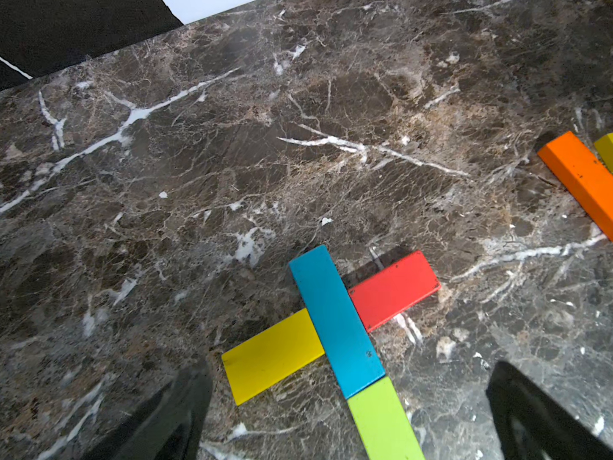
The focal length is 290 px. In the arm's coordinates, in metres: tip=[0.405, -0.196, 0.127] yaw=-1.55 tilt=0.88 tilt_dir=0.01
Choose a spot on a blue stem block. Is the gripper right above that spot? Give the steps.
Blue stem block: pixel (335, 319)
Spot straight below the gripper: (342, 361)
Offset right in the picture ≈ -0.004 m
Offset up in the picture ≈ 0.024 m
Picture right, in the arm's axes = (cos(yaw), sin(yaw)) = (cos(-1.55), sin(-1.55)) = (0.021, -1.000)
Picture up, in the arm's axes = (-sin(yaw), cos(yaw)) = (1.000, 0.021)
Move = offset right × picture right + offset up × picture up = -0.004 × (0.021, -1.000) + 0.024 × (1.000, 0.021) = (0.024, 0.005) m
Target = tip + move = (0.405, -0.196) + (0.024, 0.005) = (0.429, -0.191) m
Length of the move = √(0.024² + 0.005²) = 0.025 m
Lined up (within 0.02 m)? 0.025 ≥ 0.02, so no
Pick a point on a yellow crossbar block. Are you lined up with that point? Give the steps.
Yellow crossbar block: pixel (272, 354)
Spot straight below the gripper: (342, 361)
Offset right in the picture ≈ -0.045 m
Offset up in the picture ≈ 0.004 m
Picture right, in the arm's axes = (cos(yaw), sin(yaw)) = (cos(-1.55), sin(-1.55)) = (0.021, -1.000)
Picture up, in the arm's axes = (-sin(yaw), cos(yaw)) = (1.000, 0.021)
Move = offset right × picture right + offset up × picture up = -0.045 × (0.021, -1.000) + 0.004 × (1.000, 0.021) = (0.003, 0.045) m
Target = tip + move = (0.405, -0.196) + (0.003, 0.045) = (0.408, -0.151) m
Length of the move = √(0.003² + 0.045²) = 0.045 m
Lined up (within 0.02 m)? 0.045 ≥ 0.02, so no
